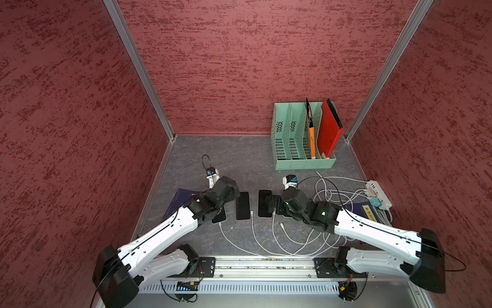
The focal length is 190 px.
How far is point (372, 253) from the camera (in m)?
0.576
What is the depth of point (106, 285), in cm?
41.6
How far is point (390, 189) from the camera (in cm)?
91.0
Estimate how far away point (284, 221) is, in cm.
88.2
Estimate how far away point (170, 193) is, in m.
0.967
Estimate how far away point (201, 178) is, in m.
1.035
